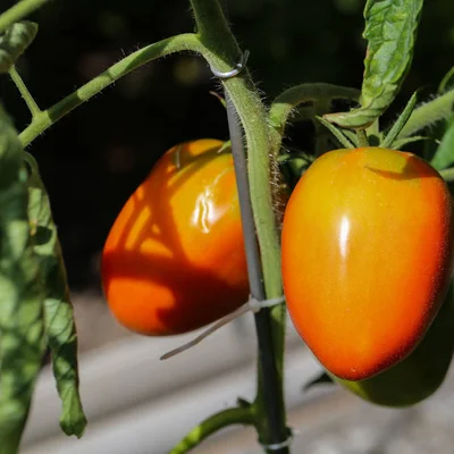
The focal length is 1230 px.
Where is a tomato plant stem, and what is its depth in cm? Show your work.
Position in the image: (106, 82)
Edges: (19, 134), (192, 34)
Apparent span = √((192 - 19)² + (134 - 34)²) = 200 px
Actual span ≈ 6.0 cm
Distance = focal length × actual span / apparent span = 1230 × 6.0 / 200 = 36.9 cm
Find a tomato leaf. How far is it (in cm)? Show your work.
Position in the image: (56, 307)
Edges: (31, 157), (78, 436)
Apparent span = √((78 - 31)² + (436 - 157)²) = 283 px
Actual span ≈ 8.9 cm
Distance = focal length × actual span / apparent span = 1230 × 8.9 / 283 = 38.7 cm
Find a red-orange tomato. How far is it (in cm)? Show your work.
Position in the image: (366, 257)
Edges: (350, 379), (381, 150)
Apparent span = √((381 - 350)² + (379 - 150)²) = 231 px
Actual span ≈ 7.2 cm
Distance = focal length × actual span / apparent span = 1230 × 7.2 / 231 = 38.3 cm
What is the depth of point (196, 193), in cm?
44.7
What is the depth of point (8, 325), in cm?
30.8
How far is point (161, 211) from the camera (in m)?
0.451
